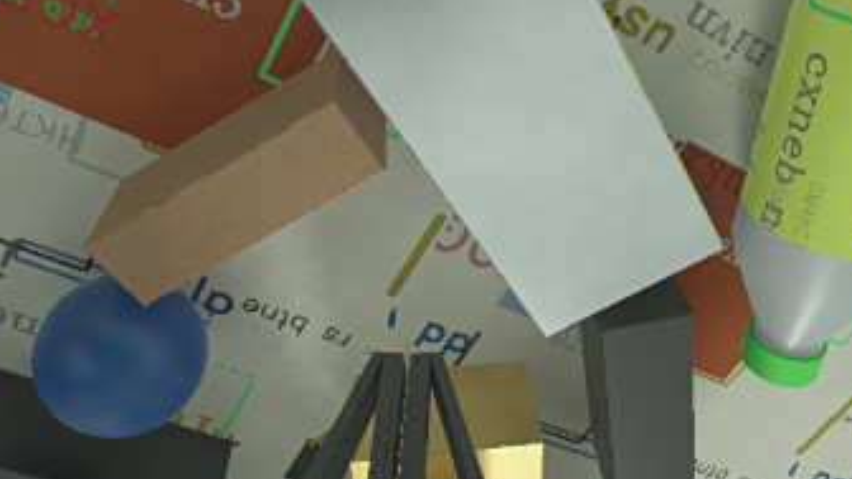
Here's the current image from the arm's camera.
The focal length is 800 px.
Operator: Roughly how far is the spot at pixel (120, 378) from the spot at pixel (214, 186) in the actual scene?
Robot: Around 0.074 meters
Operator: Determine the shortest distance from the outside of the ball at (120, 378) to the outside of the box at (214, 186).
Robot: Around 0.006 meters
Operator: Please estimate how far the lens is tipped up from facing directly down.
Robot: Around 34 degrees
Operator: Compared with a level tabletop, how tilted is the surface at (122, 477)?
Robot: Around 90 degrees
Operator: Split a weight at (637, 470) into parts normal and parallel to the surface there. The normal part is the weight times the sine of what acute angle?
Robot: Around 90 degrees
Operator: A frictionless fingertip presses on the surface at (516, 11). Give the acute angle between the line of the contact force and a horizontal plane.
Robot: Around 90 degrees
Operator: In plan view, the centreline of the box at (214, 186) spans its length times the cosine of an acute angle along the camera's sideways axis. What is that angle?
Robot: Around 32 degrees
